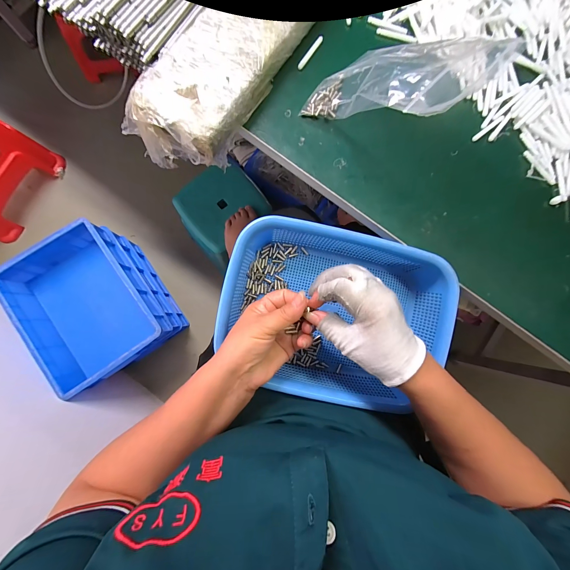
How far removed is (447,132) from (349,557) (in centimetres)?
46.7

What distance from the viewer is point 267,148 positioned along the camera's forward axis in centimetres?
35.5

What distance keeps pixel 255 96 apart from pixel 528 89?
1.252 ft

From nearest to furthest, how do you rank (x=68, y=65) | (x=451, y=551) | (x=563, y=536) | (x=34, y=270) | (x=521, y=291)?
(x=451, y=551) → (x=563, y=536) → (x=521, y=291) → (x=34, y=270) → (x=68, y=65)

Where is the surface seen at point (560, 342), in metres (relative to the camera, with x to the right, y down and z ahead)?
(0.352, 0.074, 0.335)

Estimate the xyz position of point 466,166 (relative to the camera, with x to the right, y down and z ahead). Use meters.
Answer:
(0.249, -0.162, 0.359)

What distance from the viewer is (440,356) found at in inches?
13.34

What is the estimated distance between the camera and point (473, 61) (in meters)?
0.370

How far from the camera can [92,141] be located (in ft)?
3.678

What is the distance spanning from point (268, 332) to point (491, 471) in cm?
25.3

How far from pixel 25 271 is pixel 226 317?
0.819 m

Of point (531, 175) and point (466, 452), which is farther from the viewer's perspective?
point (531, 175)

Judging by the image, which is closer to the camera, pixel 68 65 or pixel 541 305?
pixel 541 305

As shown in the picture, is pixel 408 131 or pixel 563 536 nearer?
pixel 563 536

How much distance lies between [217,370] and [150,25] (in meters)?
0.421

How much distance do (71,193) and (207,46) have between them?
110.8 centimetres

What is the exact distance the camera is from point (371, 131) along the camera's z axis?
359 millimetres

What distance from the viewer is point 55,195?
3.518ft

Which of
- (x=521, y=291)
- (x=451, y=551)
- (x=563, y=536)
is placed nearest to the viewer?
(x=451, y=551)

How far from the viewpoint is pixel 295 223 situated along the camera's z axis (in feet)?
1.059

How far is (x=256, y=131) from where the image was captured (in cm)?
35.0

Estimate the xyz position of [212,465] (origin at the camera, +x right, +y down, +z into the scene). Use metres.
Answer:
(-0.053, 0.133, 0.193)

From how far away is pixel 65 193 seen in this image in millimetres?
1084
